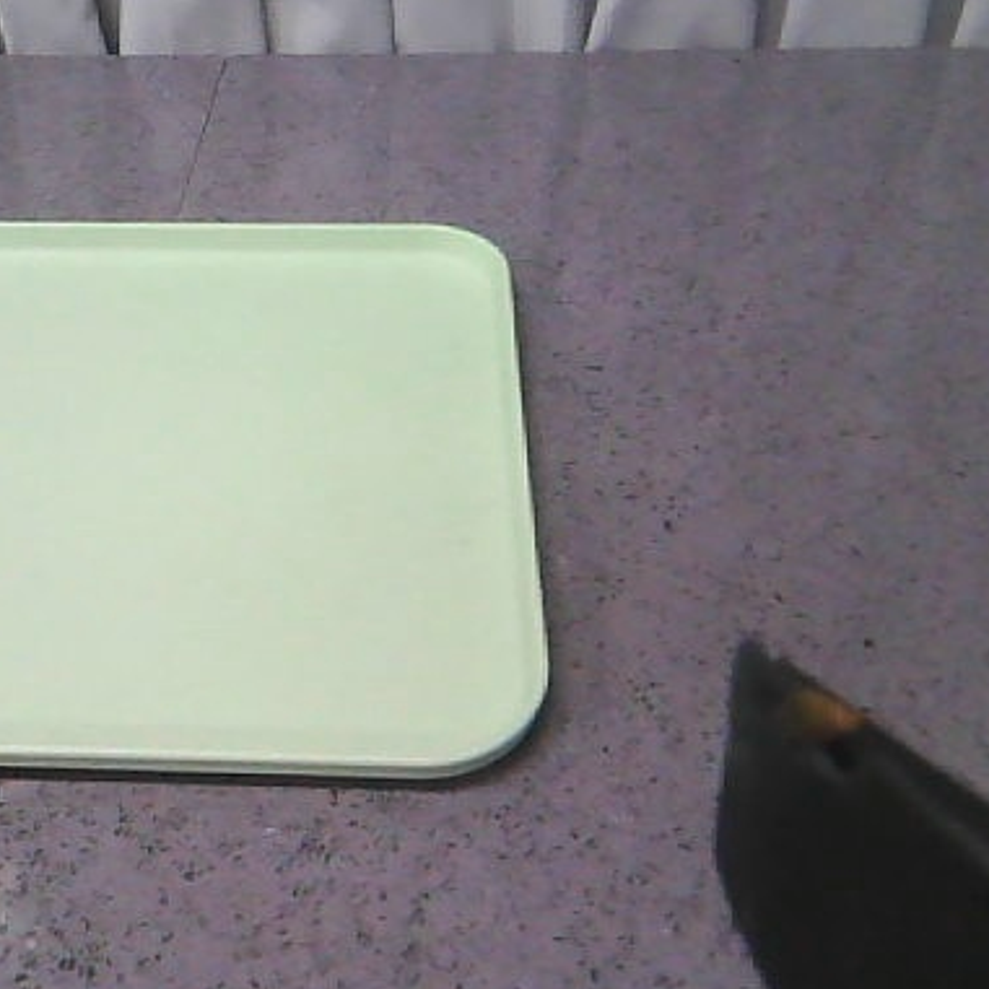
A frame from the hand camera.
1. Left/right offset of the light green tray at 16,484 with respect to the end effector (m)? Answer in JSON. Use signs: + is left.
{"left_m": 0.103}
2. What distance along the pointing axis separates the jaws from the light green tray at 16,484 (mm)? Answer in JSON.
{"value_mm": 287}
